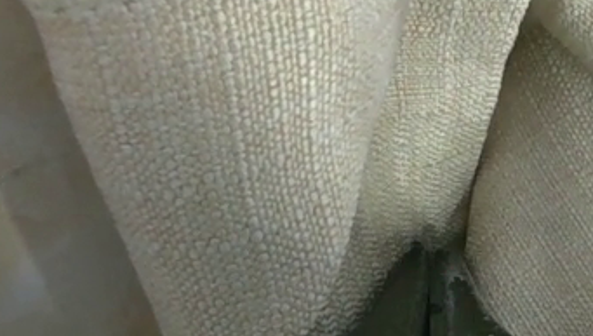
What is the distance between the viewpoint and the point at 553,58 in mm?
117

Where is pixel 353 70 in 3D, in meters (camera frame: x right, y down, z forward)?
(0.007, -0.012, 0.089)

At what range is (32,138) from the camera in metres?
0.087

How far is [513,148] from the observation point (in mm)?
122

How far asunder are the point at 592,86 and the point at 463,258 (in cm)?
3.8

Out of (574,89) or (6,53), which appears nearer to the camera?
(6,53)

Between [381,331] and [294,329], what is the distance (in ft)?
0.040

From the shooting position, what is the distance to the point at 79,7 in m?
0.076

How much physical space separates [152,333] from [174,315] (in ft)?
0.048

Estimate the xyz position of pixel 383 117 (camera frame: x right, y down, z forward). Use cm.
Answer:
(1.3, -0.7, 11.0)

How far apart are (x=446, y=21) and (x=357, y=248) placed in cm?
3.5

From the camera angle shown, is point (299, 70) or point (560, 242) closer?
point (299, 70)

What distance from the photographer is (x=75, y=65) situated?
3.13 inches

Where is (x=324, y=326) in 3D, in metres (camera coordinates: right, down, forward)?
(0.004, 0.020, 0.098)

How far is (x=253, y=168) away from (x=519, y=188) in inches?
2.18

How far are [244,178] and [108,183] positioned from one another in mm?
14

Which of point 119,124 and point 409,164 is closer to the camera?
point 119,124

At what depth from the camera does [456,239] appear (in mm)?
131

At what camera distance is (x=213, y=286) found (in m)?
0.092

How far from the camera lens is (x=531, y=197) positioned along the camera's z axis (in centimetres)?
12.1

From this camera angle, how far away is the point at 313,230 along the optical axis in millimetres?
91
